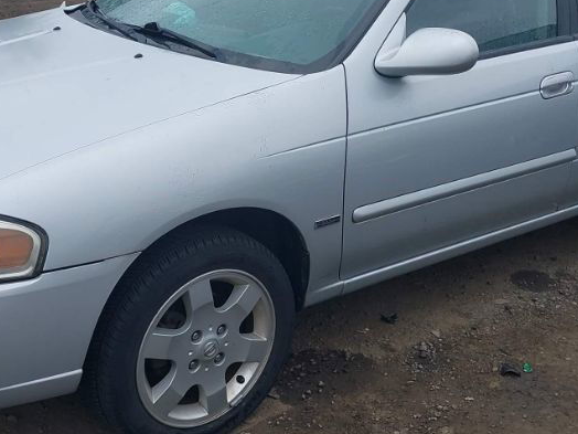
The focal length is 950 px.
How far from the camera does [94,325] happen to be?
2634 mm

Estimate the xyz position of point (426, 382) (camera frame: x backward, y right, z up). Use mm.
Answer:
(-3477, 493, -593)

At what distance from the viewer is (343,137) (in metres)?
3.07

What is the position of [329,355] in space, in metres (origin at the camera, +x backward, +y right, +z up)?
(-3.62, 0.15, -0.52)

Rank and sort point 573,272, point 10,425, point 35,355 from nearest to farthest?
point 35,355
point 10,425
point 573,272

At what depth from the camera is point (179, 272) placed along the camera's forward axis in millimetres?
2728

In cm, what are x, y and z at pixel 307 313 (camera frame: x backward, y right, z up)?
(-394, 7, -39)

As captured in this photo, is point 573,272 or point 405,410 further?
point 573,272

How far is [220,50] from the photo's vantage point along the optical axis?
3263mm

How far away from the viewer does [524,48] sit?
3700 millimetres

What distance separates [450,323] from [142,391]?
61.0 inches

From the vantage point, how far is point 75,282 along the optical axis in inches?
100

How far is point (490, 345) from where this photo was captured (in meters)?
3.77

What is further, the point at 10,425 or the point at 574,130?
the point at 574,130

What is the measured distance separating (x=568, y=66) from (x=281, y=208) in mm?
1535

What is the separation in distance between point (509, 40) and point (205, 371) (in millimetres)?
1762

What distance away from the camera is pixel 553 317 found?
402cm

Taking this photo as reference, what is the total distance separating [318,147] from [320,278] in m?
0.49

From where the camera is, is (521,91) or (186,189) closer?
(186,189)

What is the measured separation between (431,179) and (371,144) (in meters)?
0.35

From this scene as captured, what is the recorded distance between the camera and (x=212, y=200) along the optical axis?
275cm

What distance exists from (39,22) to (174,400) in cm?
180

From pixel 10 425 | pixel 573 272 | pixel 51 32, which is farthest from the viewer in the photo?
pixel 573 272
